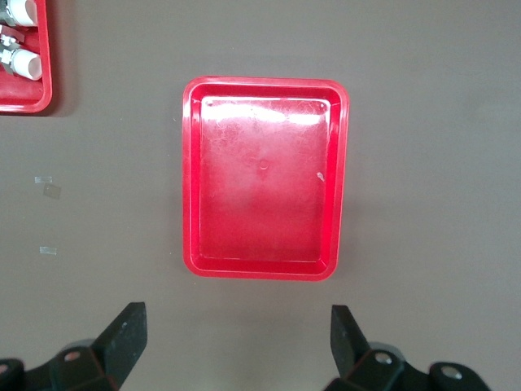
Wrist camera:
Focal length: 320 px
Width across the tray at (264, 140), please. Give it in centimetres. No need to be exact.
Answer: 26 centimeters
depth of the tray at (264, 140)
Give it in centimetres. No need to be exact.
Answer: 54 centimeters
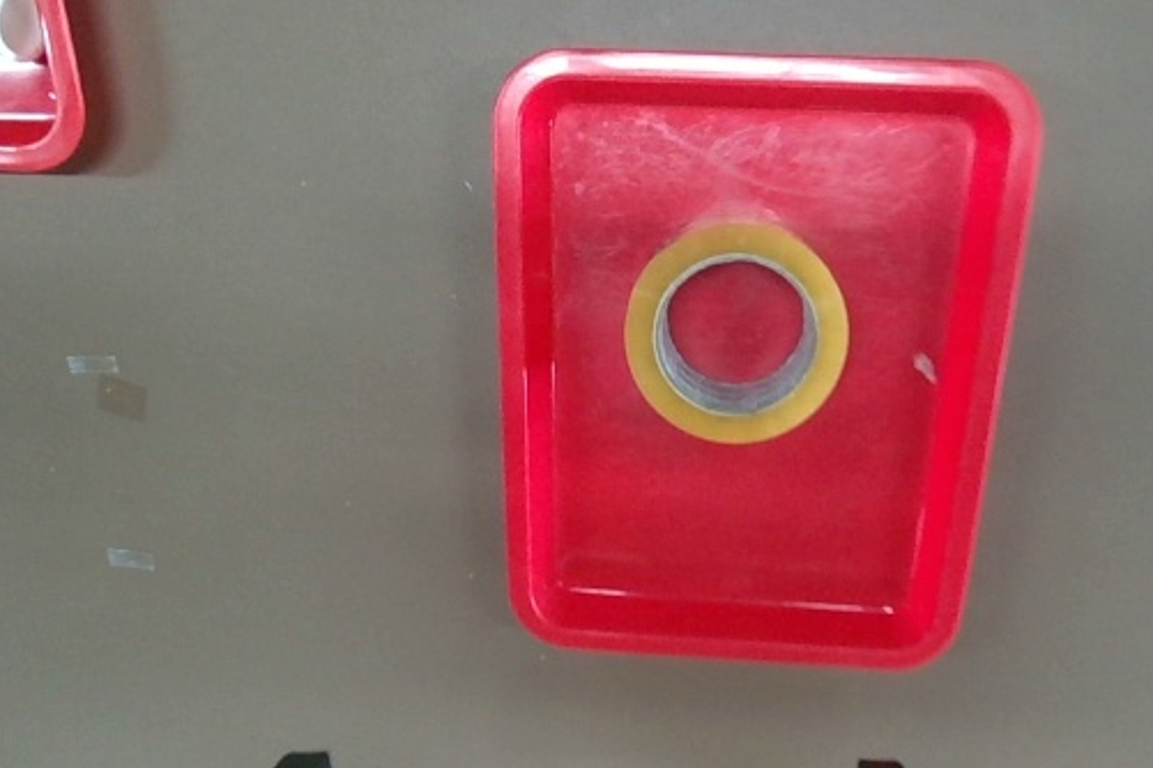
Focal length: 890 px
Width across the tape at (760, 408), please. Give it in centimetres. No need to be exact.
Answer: 11 centimeters
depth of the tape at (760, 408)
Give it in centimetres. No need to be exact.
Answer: 47 centimeters
